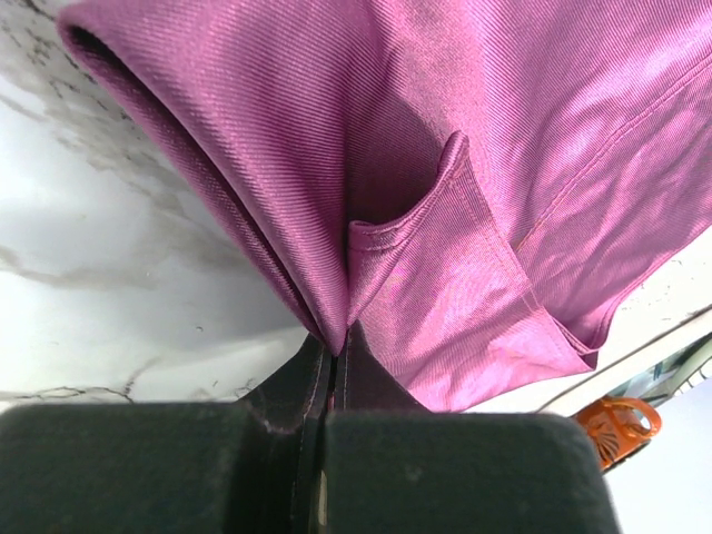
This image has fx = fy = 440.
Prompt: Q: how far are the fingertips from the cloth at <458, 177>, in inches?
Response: 2.5 in

